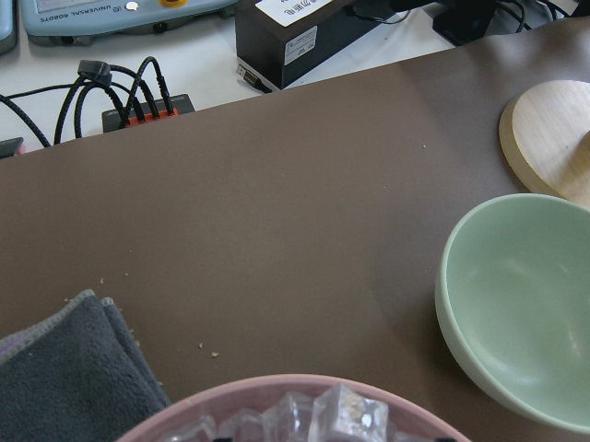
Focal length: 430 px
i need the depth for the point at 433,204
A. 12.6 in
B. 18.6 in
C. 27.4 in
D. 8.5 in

A

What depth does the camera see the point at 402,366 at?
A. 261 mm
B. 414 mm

A

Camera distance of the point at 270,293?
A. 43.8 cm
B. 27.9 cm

B

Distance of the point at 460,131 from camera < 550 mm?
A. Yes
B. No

A

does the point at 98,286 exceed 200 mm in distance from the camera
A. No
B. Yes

B

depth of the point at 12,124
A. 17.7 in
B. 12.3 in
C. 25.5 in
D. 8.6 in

A

